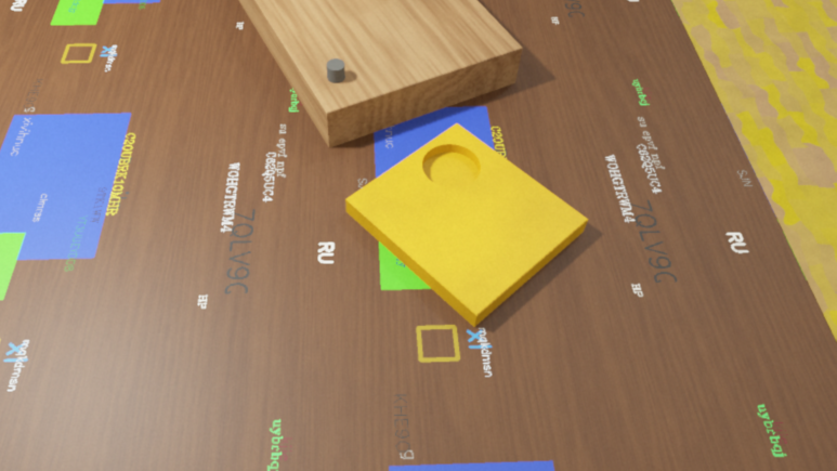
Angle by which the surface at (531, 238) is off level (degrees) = 0
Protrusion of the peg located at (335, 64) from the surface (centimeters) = 1
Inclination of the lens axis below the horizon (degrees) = 54
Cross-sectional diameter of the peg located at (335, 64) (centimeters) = 1
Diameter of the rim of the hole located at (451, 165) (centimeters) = 4
